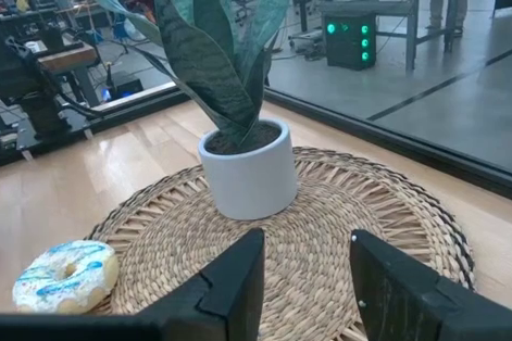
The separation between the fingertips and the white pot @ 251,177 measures twenty-three centimetres.
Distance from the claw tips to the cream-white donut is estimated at twenty-seven centimetres.
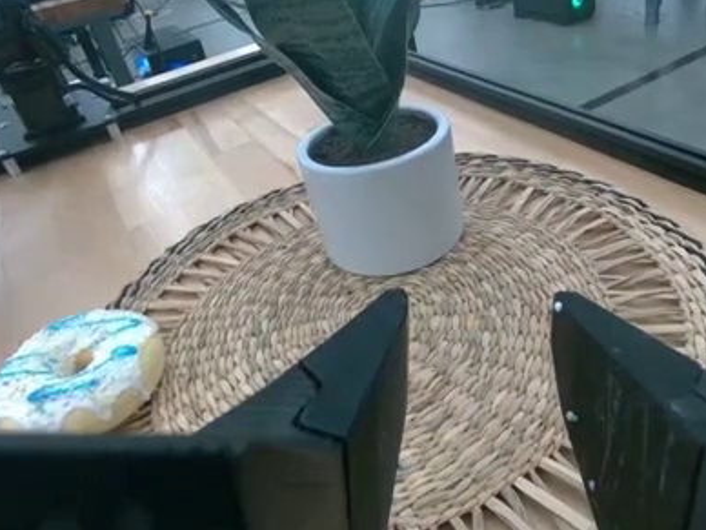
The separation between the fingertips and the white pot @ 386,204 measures twenty-three centimetres.
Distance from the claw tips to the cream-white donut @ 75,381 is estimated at twenty-six centimetres.
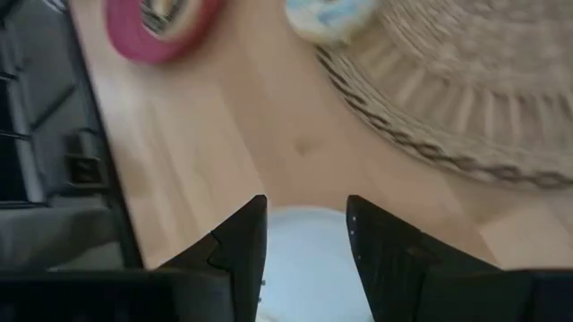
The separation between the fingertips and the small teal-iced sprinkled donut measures nineteen centimetres.
